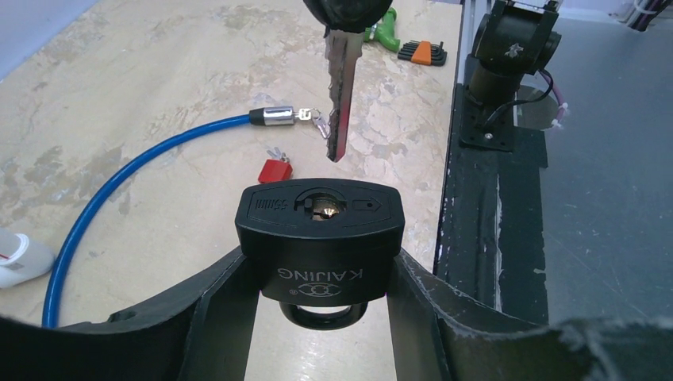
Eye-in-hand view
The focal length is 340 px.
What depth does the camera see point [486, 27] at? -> 38.6 centimeters
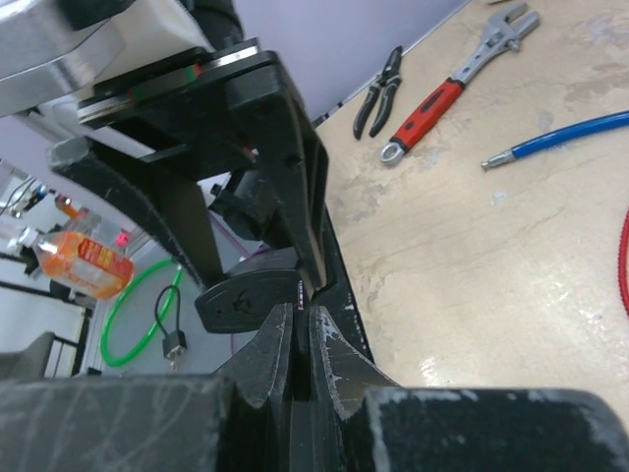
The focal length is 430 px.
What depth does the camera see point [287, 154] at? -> 18.5 centimeters
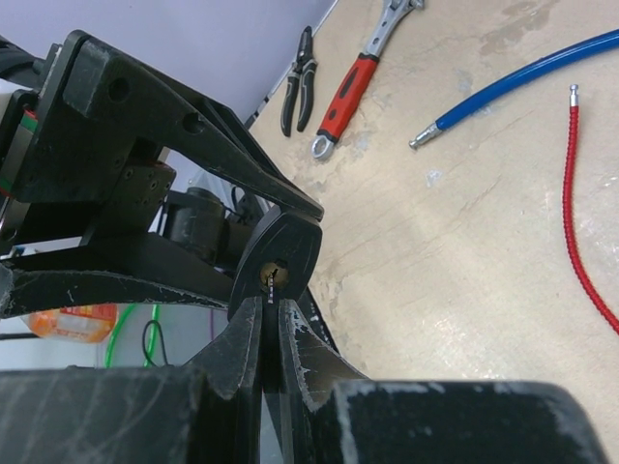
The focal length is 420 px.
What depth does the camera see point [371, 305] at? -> 40.9 centimeters
